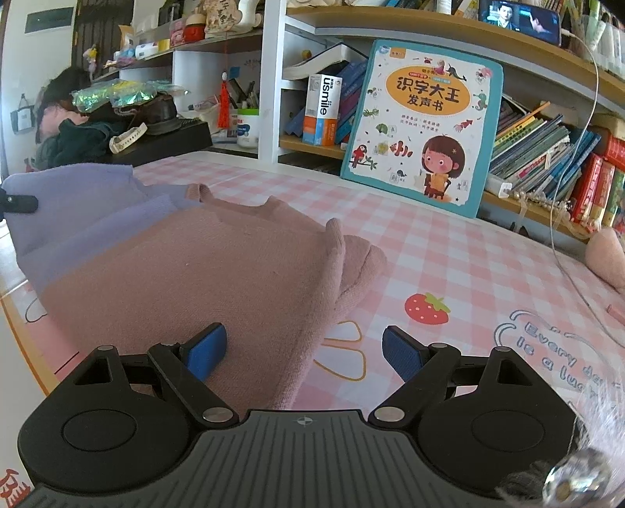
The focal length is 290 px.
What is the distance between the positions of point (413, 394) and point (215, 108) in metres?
0.833

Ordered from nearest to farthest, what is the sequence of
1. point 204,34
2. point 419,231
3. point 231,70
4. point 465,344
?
point 465,344 → point 419,231 → point 204,34 → point 231,70

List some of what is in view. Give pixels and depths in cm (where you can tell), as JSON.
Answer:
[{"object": "picture book", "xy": [422, 125], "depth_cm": 41.2}, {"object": "pink garment", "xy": [203, 266]}]

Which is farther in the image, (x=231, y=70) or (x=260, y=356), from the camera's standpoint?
(x=231, y=70)

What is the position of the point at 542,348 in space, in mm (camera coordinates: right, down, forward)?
(198, 72, 173)

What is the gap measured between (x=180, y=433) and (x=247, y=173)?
48.5 centimetres

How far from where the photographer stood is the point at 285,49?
0.495 meters

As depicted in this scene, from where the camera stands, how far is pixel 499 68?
12.68 inches

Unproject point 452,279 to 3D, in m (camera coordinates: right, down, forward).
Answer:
(0.143, 0.018, 0.253)

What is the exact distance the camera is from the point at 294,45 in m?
0.518

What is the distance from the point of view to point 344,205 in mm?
386

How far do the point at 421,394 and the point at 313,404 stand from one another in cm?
8.8

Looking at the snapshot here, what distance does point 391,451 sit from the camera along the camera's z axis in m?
0.045

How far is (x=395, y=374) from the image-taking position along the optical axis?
0.161 m

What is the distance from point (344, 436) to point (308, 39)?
2.444 ft

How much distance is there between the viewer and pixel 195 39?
58.8cm

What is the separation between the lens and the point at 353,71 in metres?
0.487

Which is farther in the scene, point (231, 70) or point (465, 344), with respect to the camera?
point (231, 70)
